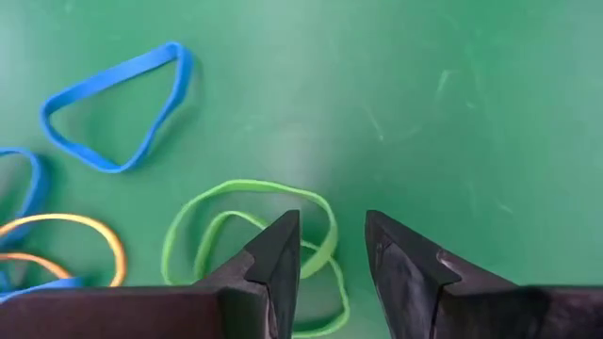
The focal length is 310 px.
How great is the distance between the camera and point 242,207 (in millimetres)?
126

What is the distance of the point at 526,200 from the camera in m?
0.11

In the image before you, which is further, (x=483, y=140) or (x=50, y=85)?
(x=50, y=85)

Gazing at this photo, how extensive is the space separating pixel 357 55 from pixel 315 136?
3.7 cm

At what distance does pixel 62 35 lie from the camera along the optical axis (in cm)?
14.3

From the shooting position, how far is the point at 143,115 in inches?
5.32

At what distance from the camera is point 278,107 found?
0.13 meters

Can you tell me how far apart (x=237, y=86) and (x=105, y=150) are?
6.7 centimetres

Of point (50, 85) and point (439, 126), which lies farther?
point (50, 85)

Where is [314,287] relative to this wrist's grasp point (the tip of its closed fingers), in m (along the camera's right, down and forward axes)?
(-0.006, 0.026, 0.011)

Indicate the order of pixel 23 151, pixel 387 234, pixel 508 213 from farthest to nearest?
pixel 23 151
pixel 508 213
pixel 387 234

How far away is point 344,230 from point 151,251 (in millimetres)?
83

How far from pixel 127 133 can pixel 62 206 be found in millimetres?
45

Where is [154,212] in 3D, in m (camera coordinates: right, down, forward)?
(-0.065, 0.017, 0.131)

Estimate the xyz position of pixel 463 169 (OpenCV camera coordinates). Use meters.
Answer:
(0.061, -0.001, 0.116)

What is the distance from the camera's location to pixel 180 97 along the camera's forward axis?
0.418 feet

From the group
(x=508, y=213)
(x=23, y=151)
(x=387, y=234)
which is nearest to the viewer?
(x=387, y=234)

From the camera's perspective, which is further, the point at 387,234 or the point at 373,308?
the point at 373,308

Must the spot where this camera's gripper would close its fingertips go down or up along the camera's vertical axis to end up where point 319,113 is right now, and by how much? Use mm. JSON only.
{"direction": "up", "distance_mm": 43}

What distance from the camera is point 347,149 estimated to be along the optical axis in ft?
0.40

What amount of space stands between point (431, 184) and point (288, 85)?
0.228 feet

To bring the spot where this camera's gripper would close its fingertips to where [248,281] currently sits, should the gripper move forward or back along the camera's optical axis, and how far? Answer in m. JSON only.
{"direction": "back", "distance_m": 0.050}

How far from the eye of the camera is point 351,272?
119 millimetres

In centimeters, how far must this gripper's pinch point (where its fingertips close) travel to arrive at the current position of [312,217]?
1.5

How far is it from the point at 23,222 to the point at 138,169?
0.176 ft

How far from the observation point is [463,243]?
0.375 ft

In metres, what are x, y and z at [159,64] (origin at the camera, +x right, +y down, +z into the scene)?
(-0.064, -0.048, 0.134)
